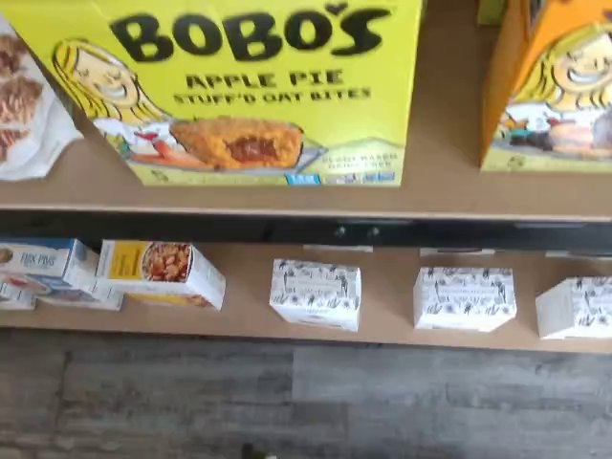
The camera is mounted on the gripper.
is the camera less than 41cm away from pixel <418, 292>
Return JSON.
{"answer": false}
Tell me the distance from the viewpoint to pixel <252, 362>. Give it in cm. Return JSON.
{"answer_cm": 103.2}
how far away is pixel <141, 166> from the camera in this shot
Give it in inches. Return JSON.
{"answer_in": 12.7}
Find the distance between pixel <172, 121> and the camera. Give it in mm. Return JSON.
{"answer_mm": 273}
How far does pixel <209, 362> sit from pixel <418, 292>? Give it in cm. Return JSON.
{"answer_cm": 41.3}
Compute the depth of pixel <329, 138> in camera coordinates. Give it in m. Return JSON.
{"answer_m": 0.282}
